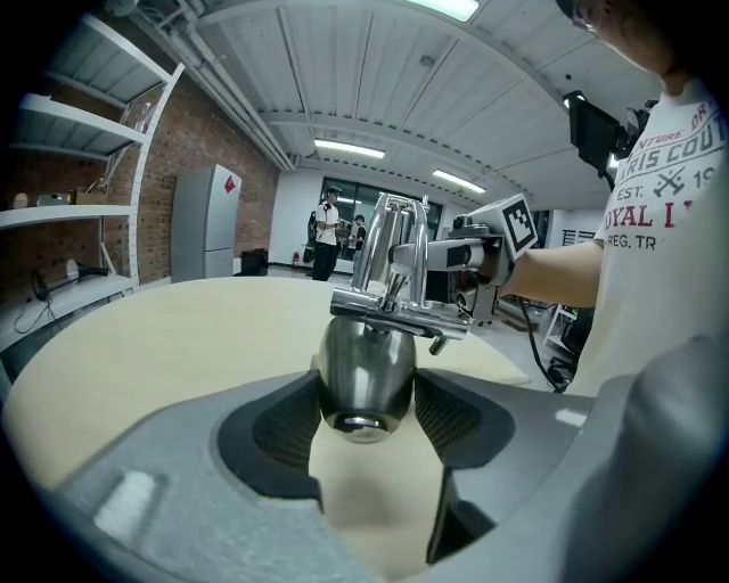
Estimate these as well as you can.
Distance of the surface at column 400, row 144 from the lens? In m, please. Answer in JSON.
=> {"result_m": 2.22}
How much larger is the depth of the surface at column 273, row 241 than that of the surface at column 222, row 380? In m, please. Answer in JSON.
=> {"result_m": 3.82}
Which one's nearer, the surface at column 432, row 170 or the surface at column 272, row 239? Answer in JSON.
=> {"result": "surface at column 432, row 170"}
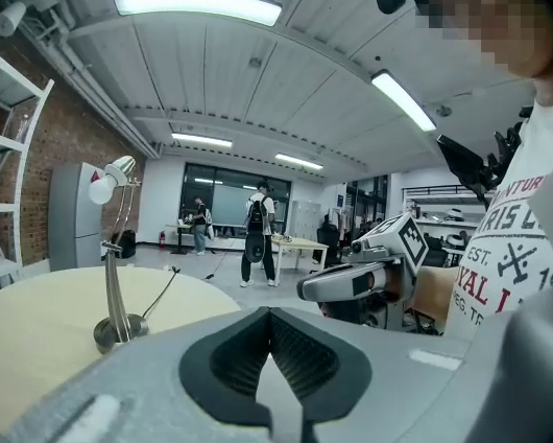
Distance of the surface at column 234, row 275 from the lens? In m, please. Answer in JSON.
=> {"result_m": 2.68}
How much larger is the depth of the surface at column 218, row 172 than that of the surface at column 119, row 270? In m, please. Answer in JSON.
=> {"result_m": 3.91}
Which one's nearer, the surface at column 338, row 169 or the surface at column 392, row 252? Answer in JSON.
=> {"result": "surface at column 392, row 252"}
